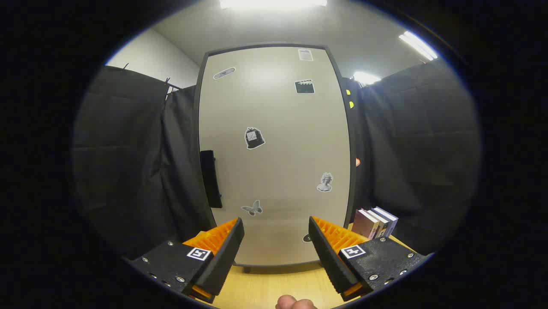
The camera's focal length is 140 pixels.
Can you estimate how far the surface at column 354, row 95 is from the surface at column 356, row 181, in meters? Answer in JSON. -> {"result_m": 0.800}
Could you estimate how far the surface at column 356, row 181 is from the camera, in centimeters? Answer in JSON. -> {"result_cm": 87.8}
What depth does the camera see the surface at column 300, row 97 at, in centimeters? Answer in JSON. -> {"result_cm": 22.6}
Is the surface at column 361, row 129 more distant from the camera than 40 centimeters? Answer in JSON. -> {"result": true}
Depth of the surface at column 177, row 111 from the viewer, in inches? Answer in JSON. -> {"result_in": 35.4}
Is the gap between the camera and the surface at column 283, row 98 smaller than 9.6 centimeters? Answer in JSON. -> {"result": false}
